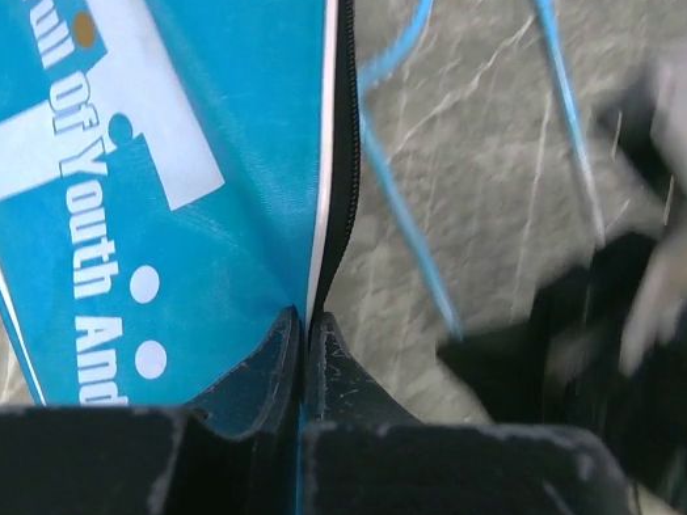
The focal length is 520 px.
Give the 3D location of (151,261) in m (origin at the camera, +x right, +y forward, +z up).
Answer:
(-0.066, 0.173, -0.001)

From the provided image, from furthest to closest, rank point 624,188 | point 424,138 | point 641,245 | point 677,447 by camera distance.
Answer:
point 624,188 → point 424,138 → point 641,245 → point 677,447

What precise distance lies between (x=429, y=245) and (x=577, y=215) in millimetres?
118

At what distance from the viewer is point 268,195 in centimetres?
15.0

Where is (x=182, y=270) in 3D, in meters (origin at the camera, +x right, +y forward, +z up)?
(-0.052, 0.166, -0.004)

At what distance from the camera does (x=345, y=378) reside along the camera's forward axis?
0.093m

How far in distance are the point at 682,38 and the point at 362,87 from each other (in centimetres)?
27.4

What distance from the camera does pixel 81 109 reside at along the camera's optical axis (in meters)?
0.186

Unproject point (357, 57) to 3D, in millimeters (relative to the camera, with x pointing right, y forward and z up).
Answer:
(8, 303, 118)

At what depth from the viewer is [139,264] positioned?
177mm

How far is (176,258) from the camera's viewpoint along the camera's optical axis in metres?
0.167

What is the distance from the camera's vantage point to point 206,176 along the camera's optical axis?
160mm

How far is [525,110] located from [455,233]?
0.326 ft

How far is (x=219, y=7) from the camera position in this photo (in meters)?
0.154

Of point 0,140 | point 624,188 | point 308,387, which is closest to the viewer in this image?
point 308,387

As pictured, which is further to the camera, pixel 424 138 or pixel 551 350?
pixel 424 138

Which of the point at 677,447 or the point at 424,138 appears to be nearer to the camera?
the point at 677,447

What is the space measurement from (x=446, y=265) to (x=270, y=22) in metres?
0.205

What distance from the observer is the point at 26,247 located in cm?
21.1

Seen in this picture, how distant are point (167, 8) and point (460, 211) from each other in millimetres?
215

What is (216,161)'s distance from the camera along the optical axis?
157 mm

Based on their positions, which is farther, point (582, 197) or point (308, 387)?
point (582, 197)

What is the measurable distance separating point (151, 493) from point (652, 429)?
157 millimetres
